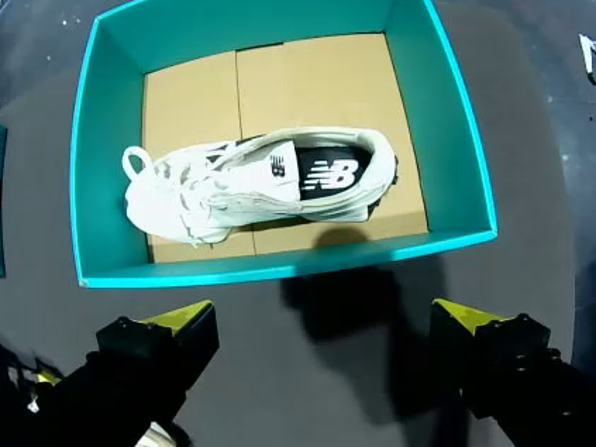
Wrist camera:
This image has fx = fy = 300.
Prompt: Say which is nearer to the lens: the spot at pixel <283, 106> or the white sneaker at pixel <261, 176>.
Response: white sneaker at pixel <261, 176>

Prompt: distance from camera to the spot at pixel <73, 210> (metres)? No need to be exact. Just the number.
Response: 0.22

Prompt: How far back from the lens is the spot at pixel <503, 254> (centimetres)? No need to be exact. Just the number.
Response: 34

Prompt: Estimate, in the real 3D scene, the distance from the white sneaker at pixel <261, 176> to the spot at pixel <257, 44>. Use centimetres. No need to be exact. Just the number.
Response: 22

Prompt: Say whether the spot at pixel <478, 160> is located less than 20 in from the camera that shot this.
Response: Yes.

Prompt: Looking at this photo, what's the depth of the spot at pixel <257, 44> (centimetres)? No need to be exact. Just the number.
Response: 35

